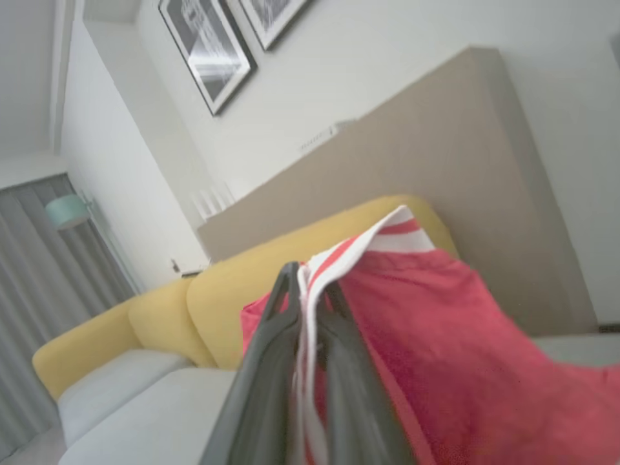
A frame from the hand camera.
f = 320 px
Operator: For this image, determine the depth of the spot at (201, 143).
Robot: 6.0 feet.
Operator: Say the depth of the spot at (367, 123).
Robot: 2.8 feet.
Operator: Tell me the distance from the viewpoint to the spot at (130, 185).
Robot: 6.7 feet.
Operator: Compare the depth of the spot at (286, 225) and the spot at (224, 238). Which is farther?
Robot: The spot at (224, 238).
